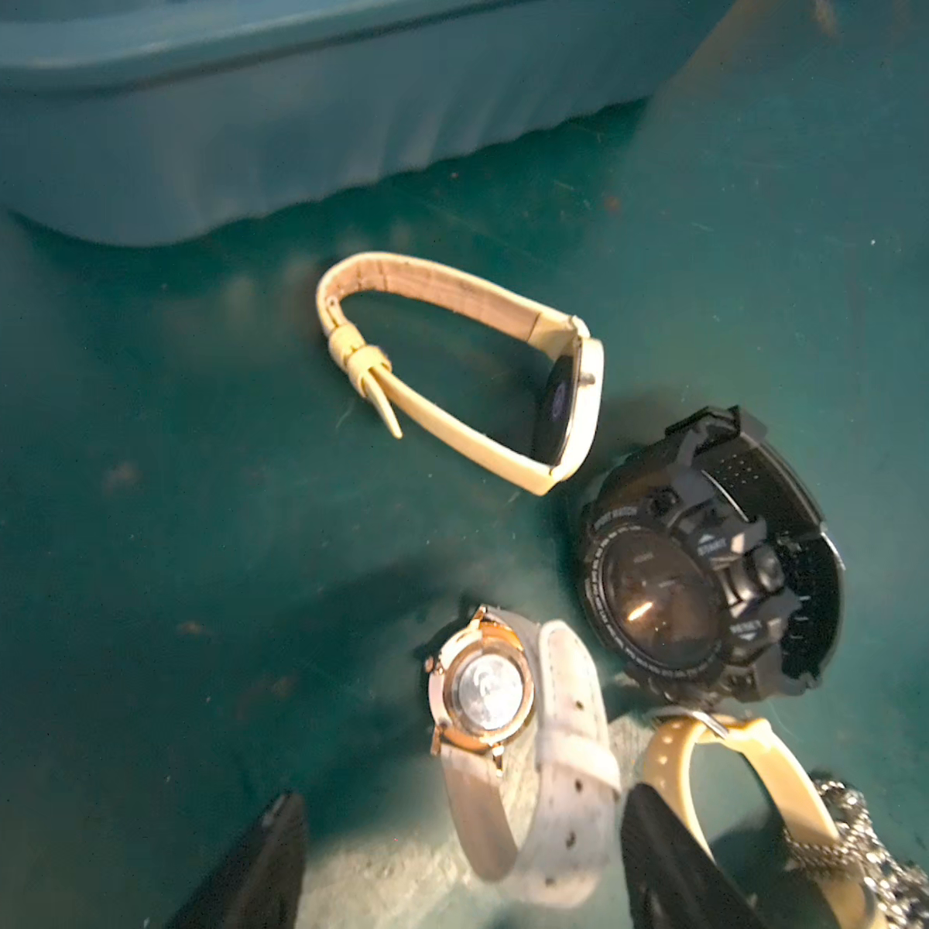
What would you say the width of the black sport watch at (711, 563) is, in cm? Round it.
6 centimetres.

Tell me the distance from the viewpoint to the black sport watch at (711, 563). (in cm) Round it.
12 centimetres.

What is the depth value of the gold case, in cm? Round it.
14 centimetres.

What's the straight distance from the gold case at (488, 693) over to the cream watch at (453, 362), in cm? Round it.
9 centimetres.

